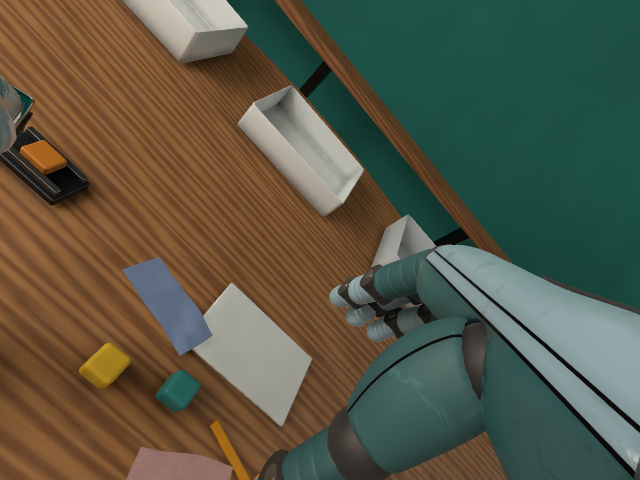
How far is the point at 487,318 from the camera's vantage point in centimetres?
7.4

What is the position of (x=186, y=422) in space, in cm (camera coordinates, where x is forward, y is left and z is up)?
(61.2, 23.8, -32.6)

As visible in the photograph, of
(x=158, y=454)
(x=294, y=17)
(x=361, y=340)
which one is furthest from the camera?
(x=294, y=17)

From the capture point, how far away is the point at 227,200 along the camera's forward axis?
927 mm

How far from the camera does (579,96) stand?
5.529 ft

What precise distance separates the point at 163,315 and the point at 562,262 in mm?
2360

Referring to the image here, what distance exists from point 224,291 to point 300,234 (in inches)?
13.90

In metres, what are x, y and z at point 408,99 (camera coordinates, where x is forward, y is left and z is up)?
(1.955, -0.504, 0.800)

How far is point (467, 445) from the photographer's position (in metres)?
1.141

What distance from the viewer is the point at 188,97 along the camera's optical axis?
3.324 feet

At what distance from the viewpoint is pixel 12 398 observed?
480 millimetres

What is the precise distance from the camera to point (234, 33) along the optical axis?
3.825ft

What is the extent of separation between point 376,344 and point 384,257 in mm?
309

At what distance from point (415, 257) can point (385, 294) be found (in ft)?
0.077

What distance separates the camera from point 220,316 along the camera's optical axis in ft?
2.435

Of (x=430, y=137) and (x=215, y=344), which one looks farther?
(x=430, y=137)

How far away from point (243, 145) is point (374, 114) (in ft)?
2.546

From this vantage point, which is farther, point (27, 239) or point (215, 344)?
point (215, 344)

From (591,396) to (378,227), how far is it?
139.3 centimetres

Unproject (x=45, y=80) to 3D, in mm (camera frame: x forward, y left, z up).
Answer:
(734, 587, 341)

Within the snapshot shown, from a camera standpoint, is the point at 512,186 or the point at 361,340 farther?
the point at 512,186

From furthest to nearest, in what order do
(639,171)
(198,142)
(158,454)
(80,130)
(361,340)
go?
(639,171), (361,340), (198,142), (80,130), (158,454)

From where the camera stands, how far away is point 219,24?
124.3 cm
